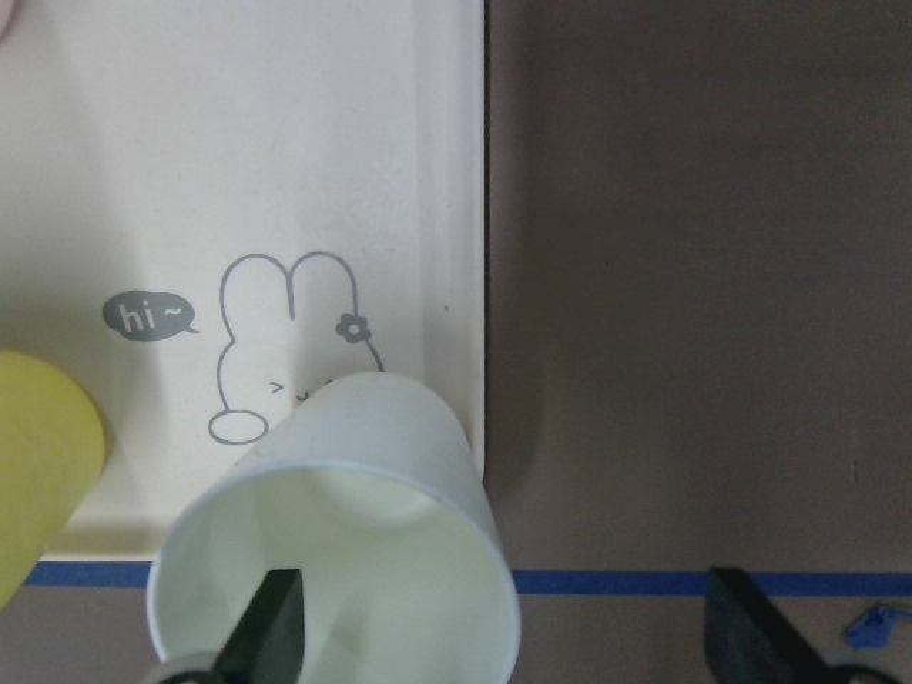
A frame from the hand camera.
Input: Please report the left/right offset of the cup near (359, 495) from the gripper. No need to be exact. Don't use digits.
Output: left by forty-seven millimetres
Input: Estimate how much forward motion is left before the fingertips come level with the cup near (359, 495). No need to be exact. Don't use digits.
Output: sixty-three millimetres
